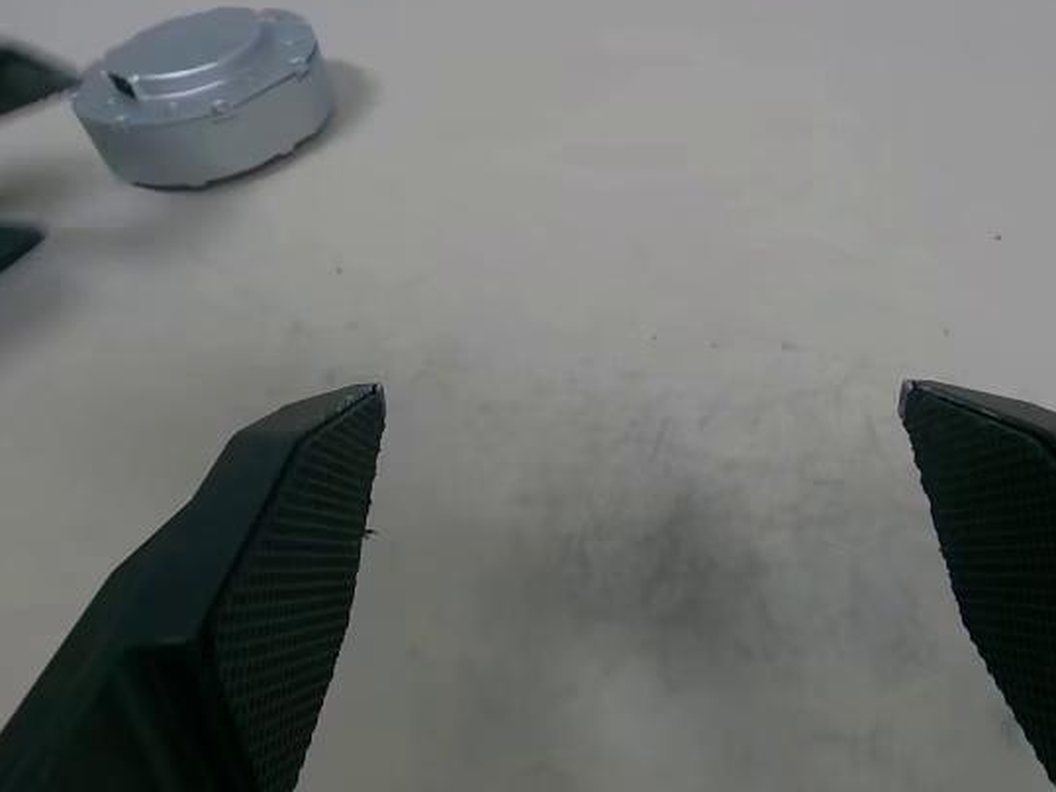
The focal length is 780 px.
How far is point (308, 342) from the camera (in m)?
0.201
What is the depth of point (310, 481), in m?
0.077
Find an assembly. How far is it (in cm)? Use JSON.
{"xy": [206, 93], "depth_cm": 24.6}
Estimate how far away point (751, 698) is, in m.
0.127
